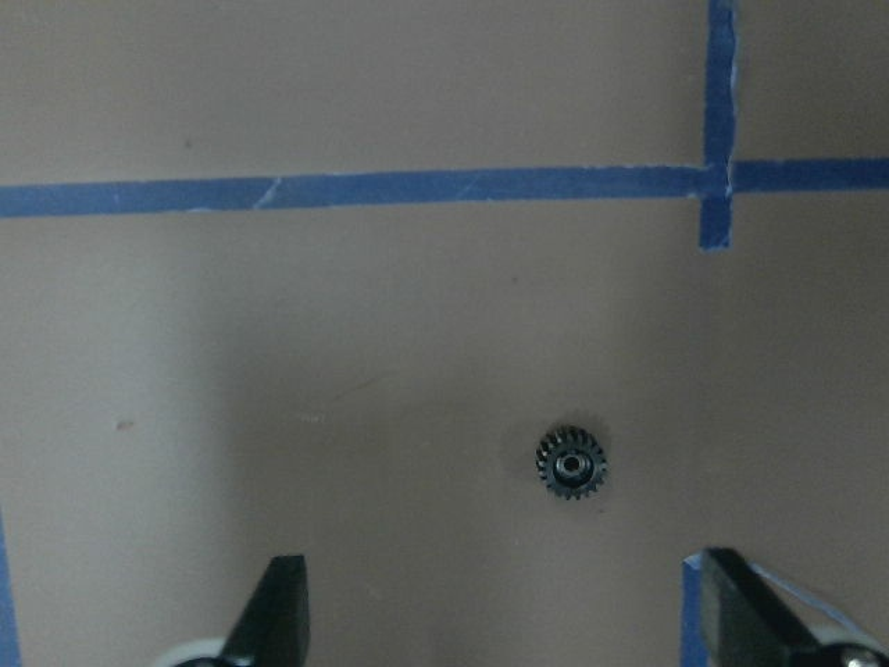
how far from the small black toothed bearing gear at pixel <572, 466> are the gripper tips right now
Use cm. 6.0 cm in a straight line.
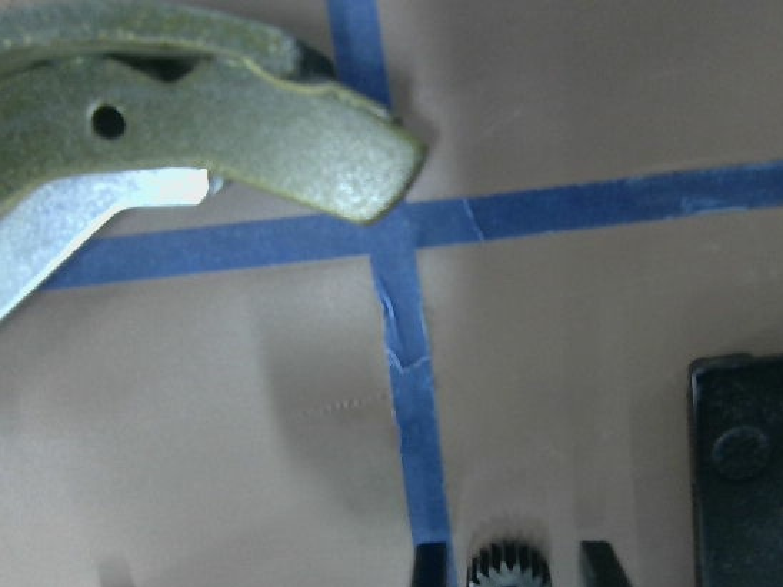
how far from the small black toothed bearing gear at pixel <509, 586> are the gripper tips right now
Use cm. 0.1 cm in a straight line.
